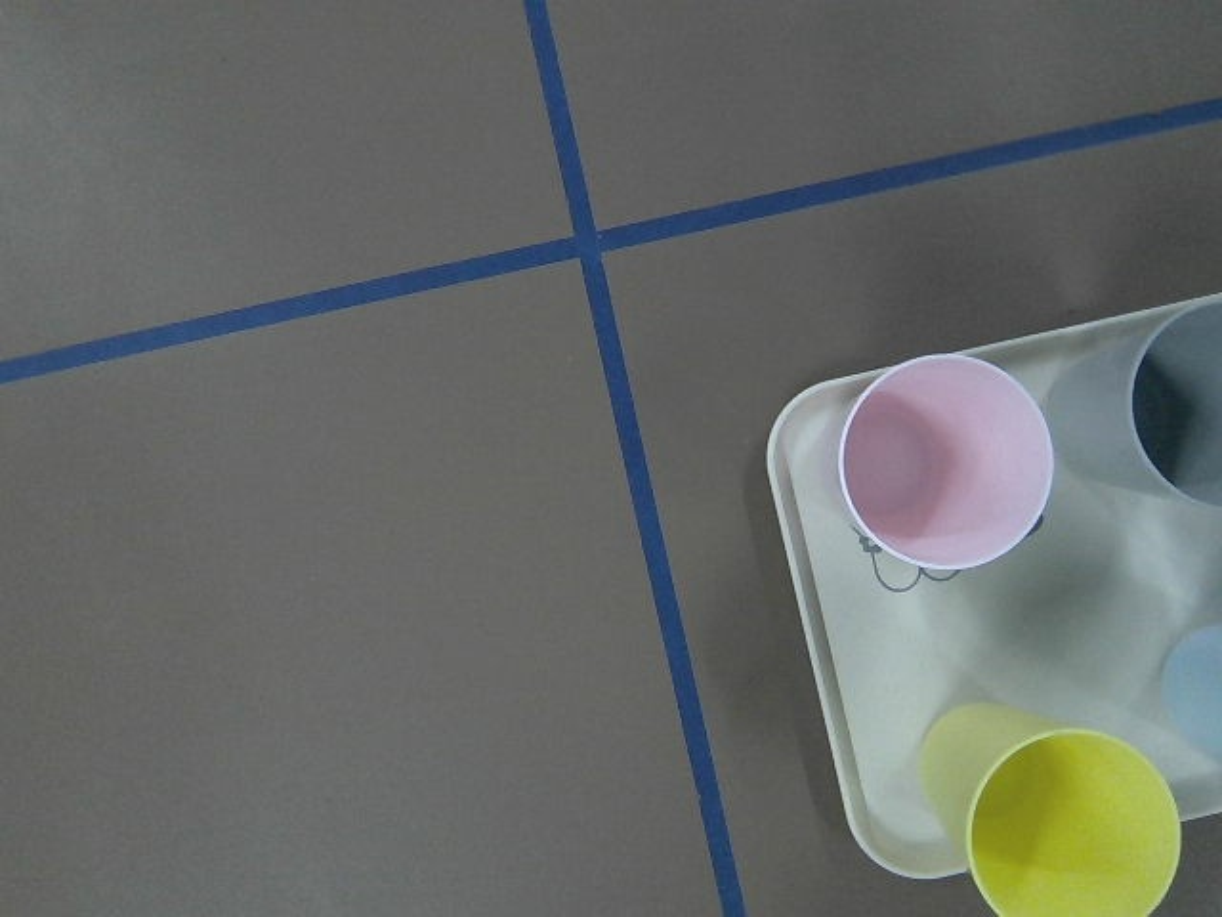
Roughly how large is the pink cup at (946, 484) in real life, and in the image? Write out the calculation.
True size ≈ 8.2 cm
Edge pixels: (946, 356), (946, 568)
Size in the image = 568 - 356 = 212 px
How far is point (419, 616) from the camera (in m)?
0.399
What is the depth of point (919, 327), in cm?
40.2
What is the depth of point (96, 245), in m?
0.402
